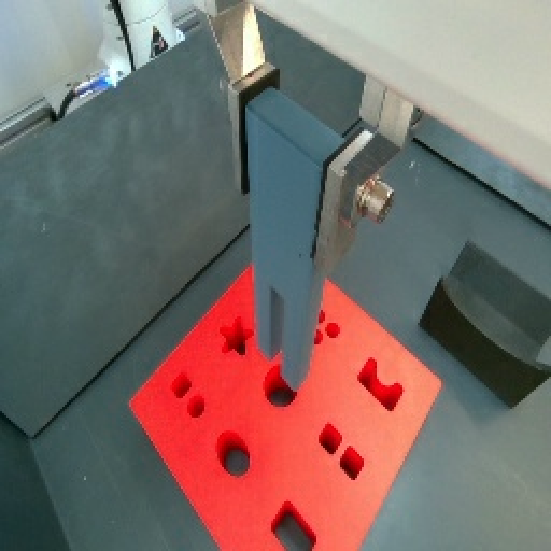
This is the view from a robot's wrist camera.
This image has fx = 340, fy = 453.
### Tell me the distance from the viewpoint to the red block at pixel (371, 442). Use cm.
31.6

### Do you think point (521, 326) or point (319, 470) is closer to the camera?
point (319, 470)

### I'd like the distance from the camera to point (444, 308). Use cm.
37.9

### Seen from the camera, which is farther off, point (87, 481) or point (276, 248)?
point (87, 481)

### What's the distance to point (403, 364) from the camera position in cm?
34.8

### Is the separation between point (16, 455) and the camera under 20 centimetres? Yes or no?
no

